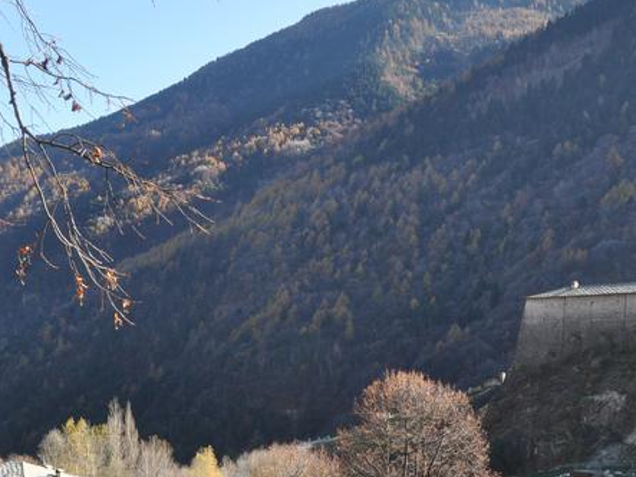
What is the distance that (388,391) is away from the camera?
129ft

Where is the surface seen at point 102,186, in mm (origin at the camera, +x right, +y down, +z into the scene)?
(-786, -185, 3223)

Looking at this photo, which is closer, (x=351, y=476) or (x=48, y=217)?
(x=48, y=217)

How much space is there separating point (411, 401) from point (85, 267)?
118 ft

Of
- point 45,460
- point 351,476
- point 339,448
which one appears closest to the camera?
point 351,476

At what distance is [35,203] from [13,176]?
28 cm

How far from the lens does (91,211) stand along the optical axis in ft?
11.6

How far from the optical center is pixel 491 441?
46.5 meters

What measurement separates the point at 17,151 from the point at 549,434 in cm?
4504

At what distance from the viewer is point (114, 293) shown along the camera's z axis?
3.18 metres

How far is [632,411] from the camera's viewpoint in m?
41.9

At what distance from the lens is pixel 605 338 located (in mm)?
48093

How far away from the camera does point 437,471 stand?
1302 inches

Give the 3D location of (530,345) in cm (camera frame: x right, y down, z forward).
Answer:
(1280, 647, 5129)

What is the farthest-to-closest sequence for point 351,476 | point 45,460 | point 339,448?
point 45,460 → point 339,448 → point 351,476

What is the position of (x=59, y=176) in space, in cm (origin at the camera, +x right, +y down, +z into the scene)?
(-85, -20, 291)

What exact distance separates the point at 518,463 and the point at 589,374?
20.4 ft

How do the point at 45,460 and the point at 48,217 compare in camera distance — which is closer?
the point at 48,217

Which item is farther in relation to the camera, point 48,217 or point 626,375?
point 626,375

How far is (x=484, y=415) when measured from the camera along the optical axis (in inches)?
1935

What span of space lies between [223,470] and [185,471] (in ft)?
8.20

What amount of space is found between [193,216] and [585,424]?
144ft

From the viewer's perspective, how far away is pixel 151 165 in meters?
3.69
